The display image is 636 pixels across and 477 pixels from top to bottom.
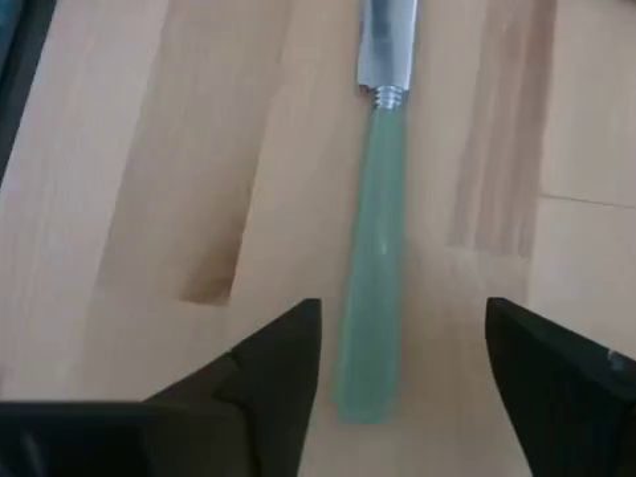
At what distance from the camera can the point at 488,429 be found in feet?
0.390

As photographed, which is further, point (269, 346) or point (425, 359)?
point (425, 359)

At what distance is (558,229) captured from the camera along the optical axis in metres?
0.125

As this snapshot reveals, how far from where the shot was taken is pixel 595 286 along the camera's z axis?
0.394ft

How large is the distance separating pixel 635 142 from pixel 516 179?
0.130ft

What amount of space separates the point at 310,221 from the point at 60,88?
106mm

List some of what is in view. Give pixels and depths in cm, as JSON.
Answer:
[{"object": "green-handled knife", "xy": [374, 305], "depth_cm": 13.0}]

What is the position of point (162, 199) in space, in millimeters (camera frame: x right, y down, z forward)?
(-52, -13, 149)

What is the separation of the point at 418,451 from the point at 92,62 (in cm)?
17.3

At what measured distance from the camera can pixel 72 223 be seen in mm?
154

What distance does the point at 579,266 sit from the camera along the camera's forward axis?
0.122 meters

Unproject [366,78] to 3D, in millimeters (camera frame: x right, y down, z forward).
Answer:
(16, -53, 142)

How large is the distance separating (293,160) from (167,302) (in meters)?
0.061

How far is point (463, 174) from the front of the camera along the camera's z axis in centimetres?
13.3

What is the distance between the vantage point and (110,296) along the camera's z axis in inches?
5.77

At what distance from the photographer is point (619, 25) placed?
13.2 cm

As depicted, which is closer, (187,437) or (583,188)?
(187,437)

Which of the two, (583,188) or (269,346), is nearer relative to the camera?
(269,346)
